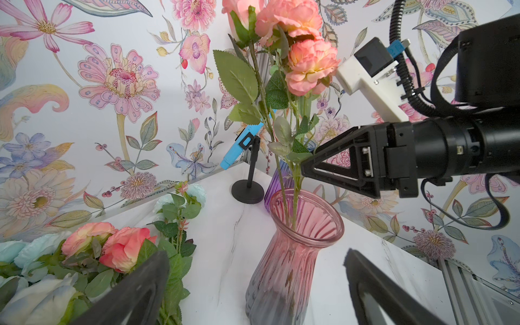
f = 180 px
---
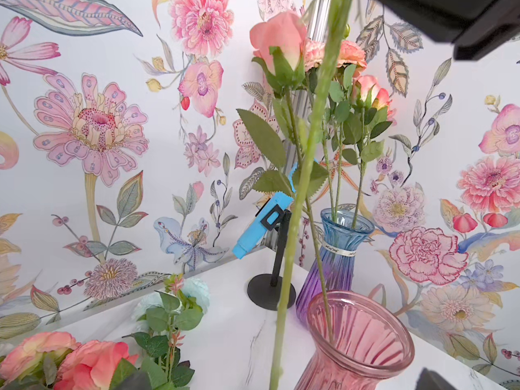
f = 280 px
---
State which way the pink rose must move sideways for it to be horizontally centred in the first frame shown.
Right.
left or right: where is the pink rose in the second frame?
Left.
